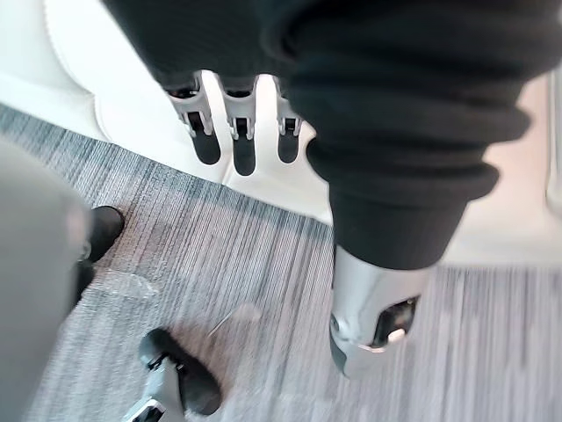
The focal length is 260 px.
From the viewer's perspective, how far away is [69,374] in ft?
1.528

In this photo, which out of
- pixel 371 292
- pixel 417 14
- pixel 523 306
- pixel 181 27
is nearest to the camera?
pixel 417 14

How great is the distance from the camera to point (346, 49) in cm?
5.0

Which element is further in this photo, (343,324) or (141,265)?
(141,265)

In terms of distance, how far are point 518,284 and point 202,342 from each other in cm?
90.6

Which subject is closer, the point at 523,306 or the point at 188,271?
the point at 188,271

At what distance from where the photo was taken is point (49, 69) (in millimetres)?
232

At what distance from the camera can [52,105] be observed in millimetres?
293

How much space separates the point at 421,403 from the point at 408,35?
2.768 ft

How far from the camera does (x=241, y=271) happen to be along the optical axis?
578 millimetres

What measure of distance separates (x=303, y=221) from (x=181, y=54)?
57.0 cm

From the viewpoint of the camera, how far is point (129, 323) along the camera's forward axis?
0.503 metres

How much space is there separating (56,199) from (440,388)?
861mm

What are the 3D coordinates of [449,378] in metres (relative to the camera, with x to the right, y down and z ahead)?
(0.417, 0.409, 0.691)

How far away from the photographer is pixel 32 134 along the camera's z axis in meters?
0.502

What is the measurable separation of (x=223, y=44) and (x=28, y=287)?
21.9 cm

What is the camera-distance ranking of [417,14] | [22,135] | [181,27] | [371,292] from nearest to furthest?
[417,14] → [181,27] → [371,292] → [22,135]

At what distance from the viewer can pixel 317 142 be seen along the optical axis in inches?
2.77

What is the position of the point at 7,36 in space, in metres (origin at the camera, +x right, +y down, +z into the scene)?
(-0.223, -0.146, 0.206)

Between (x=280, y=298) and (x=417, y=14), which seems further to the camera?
(x=280, y=298)

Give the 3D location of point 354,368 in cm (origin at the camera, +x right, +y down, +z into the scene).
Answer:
(2.8, 6.2, 11.2)

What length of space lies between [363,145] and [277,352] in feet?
1.960

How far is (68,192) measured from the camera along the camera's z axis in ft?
0.830
